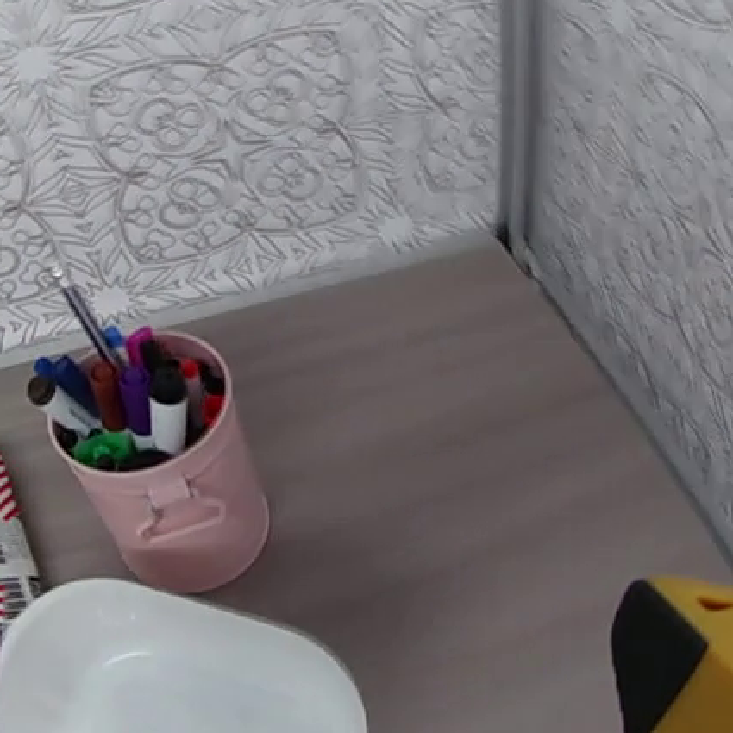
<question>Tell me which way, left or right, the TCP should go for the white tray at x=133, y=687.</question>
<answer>left</answer>
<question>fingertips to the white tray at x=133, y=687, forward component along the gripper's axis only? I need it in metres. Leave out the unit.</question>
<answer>0.122</answer>
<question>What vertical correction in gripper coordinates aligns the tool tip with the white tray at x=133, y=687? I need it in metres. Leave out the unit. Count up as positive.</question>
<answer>-0.233</answer>
